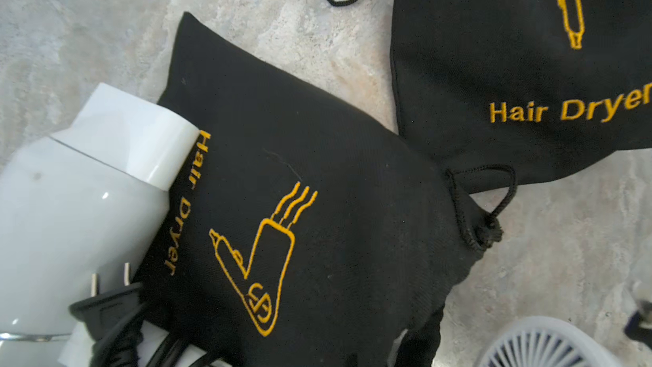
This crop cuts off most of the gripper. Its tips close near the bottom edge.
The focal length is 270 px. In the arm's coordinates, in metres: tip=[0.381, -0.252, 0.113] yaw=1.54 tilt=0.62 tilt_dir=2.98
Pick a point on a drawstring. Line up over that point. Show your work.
Drawstring: at (343, 4)
Where the gripper would land: (353, 309)
Gap right in the image ≈ -0.009 m
Gap up in the image ≈ 0.223 m
Image right, in the arm's axes = (cos(yaw), sin(yaw)) = (cos(1.54), sin(1.54)) = (0.031, 1.000)
Image up, in the arm's axes = (-sin(yaw), cos(yaw)) = (-1.000, 0.031)
Move = gap right · image right + gap up · image up = -0.009 · (0.031, 1.000) + 0.223 · (-1.000, 0.031) = (-0.223, -0.002) m
Target = tip + move = (0.381, -0.252) + (-0.223, -0.002) = (0.158, -0.254) m
Length of the move = √((-0.223)² + (-0.002)²) = 0.223 m
Lined up before moving (within 0.02 m)? 0.223 ≥ 0.02, so no
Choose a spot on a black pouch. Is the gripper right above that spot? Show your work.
Black pouch: at (530, 56)
Where the gripper would land: (353, 309)
Gap right in the image ≈ 0.098 m
Gap up in the image ≈ 0.140 m
Image right, in the arm's axes = (cos(yaw), sin(yaw)) = (cos(1.54), sin(1.54)) = (0.031, 1.000)
Image up, in the arm's axes = (-sin(yaw), cos(yaw)) = (-1.000, 0.031)
Move = gap right · image right + gap up · image up = 0.098 · (0.031, 1.000) + 0.140 · (-1.000, 0.031) = (-0.137, 0.102) m
Target = tip + move = (0.381, -0.252) + (-0.137, 0.102) = (0.244, -0.150) m
Length of the move = √((-0.137)² + 0.102²) = 0.171 m
Lined up (within 0.02 m)? 0.171 ≥ 0.02, so no
